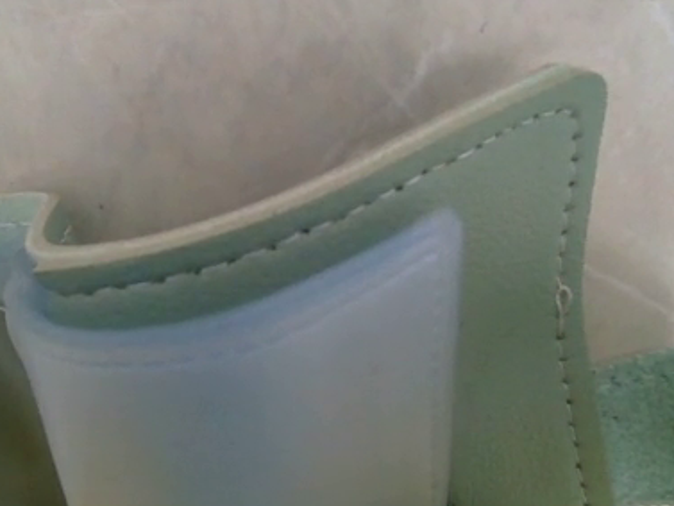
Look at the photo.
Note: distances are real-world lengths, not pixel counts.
Between point x=20, y=81 and point x=111, y=140, the distance is 1.1cm.
Between point x=18, y=93 and point x=353, y=312, the distance is 4.7cm.
Between point x=126, y=81 and point x=61, y=215, the distance is 1.7cm.
By my estimate, point x=126, y=81 is 7.6cm from the camera.
